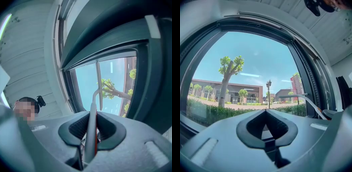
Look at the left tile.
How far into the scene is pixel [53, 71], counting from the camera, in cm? 117.9
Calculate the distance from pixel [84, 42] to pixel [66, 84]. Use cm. 63.9
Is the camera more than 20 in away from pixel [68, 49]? nope
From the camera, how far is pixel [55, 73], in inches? 46.7
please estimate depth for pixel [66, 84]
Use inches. 26.9
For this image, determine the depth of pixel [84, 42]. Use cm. 10.6
